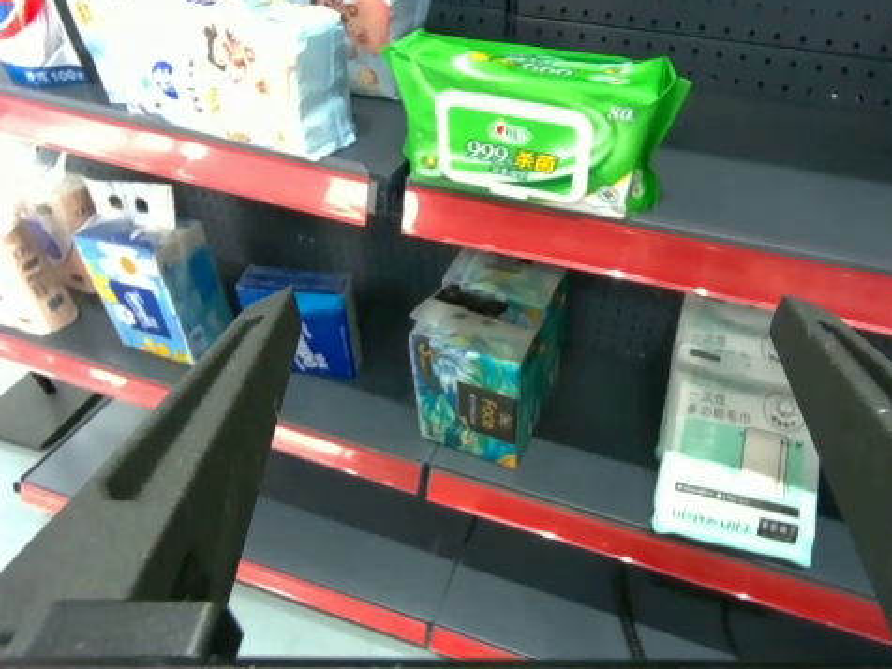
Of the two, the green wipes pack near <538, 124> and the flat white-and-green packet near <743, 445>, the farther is the flat white-and-green packet.
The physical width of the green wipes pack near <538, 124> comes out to 110 mm.
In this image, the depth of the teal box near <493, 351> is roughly 644 mm.
